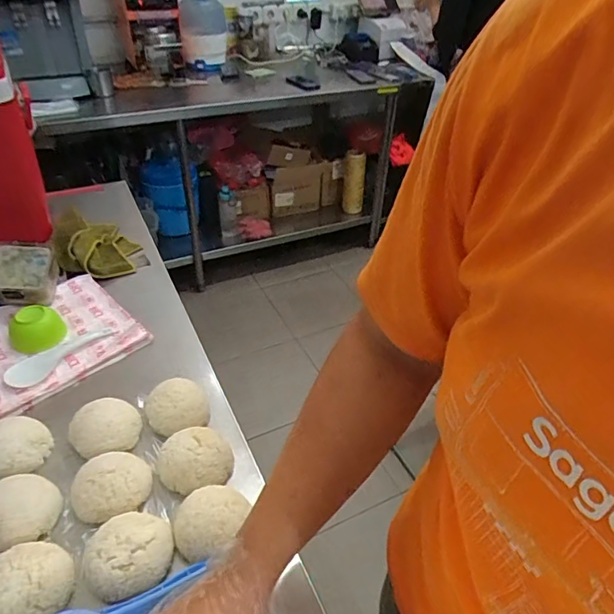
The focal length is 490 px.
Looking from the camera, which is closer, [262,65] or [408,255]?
[408,255]

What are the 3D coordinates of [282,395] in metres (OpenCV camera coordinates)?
(-0.089, 0.319, 1.760)

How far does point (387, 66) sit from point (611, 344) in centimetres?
231.2

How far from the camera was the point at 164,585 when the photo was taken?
0.529 metres

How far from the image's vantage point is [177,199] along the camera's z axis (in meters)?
2.111

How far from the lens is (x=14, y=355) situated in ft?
2.666

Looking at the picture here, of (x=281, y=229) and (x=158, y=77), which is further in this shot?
(x=281, y=229)

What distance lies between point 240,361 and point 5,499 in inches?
53.18

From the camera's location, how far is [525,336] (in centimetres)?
22.3

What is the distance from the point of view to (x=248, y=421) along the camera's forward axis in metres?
1.654

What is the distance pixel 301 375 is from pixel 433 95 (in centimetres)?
143.7

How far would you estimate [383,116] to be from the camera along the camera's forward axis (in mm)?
2176

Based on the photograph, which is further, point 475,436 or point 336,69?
point 336,69

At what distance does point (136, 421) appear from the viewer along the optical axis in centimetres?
69.4

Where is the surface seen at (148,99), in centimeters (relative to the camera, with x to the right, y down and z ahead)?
(-61.6, -80.5, 188.8)

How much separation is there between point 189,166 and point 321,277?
0.786 metres

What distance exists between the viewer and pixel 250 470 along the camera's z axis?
26.14 inches

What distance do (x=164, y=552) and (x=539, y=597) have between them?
43.2cm

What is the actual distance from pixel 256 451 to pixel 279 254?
103.2 cm

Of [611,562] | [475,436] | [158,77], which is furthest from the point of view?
[158,77]

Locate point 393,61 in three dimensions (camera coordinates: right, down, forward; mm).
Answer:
(392, -1113, 2204)

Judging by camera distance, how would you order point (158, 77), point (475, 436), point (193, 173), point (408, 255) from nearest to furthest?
1. point (475, 436)
2. point (408, 255)
3. point (158, 77)
4. point (193, 173)

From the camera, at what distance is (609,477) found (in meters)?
0.196
